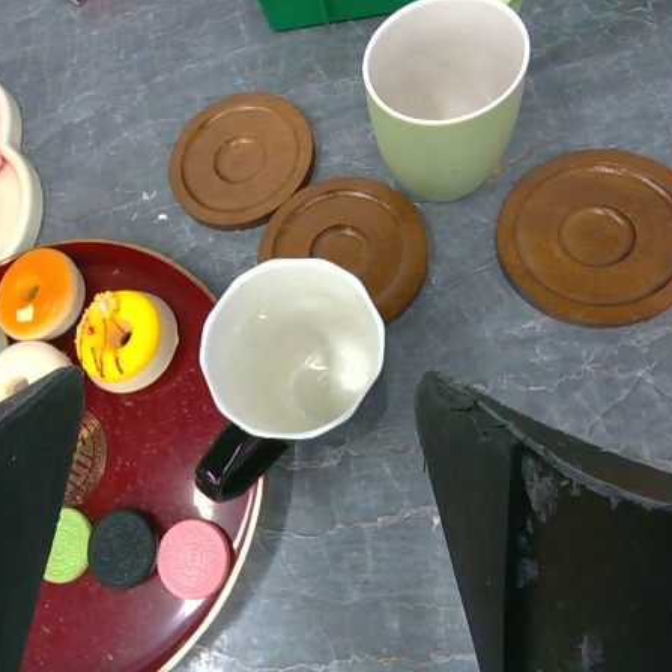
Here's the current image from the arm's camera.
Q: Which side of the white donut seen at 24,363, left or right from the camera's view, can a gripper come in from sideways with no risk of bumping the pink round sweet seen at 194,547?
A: left
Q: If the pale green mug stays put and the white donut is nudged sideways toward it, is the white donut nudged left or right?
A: right
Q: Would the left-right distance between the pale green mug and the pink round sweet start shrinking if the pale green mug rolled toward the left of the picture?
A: yes
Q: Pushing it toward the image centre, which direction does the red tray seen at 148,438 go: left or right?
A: right
